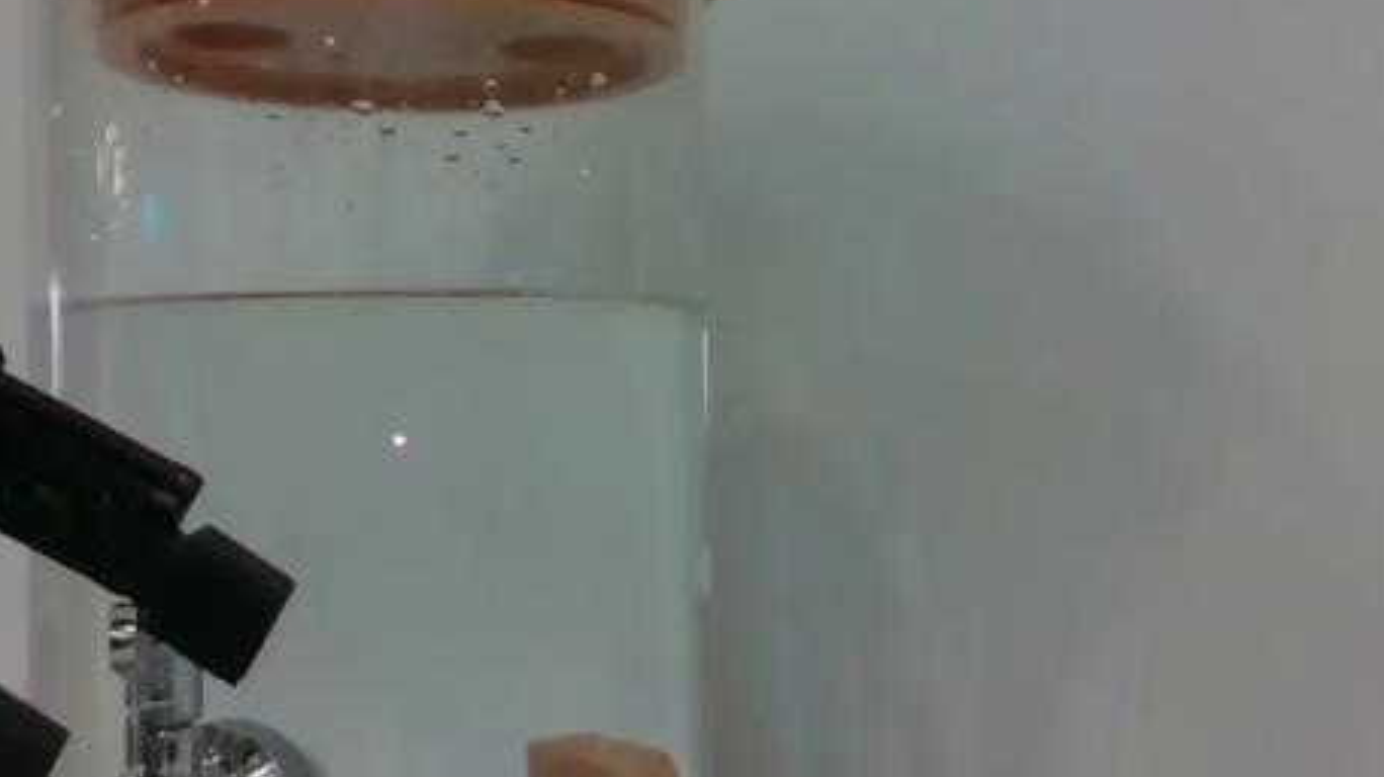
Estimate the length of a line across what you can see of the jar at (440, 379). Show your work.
Real size ≈ 13.8 cm
Edges: (47, 379), (702, 379)
Size in the image = 702 − 47 = 655 px
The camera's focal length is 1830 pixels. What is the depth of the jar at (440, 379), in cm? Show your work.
Depth = focal length × real size / size in the image = 1830 × 13.8 / 655 = 38.6 cm
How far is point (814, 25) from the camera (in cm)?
50.0
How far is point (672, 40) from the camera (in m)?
0.397
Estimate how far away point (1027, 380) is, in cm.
46.5
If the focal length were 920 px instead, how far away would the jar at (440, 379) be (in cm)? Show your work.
Depth = focal length × real size / size in the image = 920 × 13.8 / 655 = 19.4 cm
